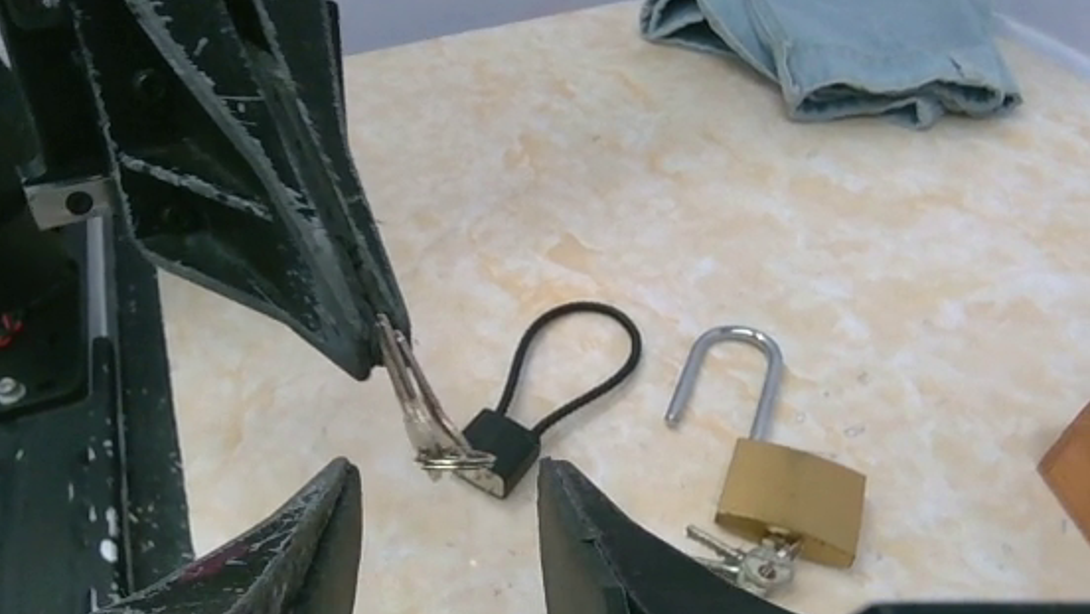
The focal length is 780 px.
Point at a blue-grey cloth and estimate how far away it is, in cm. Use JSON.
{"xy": [905, 52], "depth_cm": 55.7}
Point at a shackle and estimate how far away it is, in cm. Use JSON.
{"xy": [731, 332], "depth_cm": 41.5}
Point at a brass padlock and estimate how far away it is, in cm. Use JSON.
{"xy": [800, 496], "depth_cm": 32.8}
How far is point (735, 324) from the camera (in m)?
0.425
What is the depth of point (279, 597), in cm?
8.5
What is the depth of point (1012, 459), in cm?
35.7
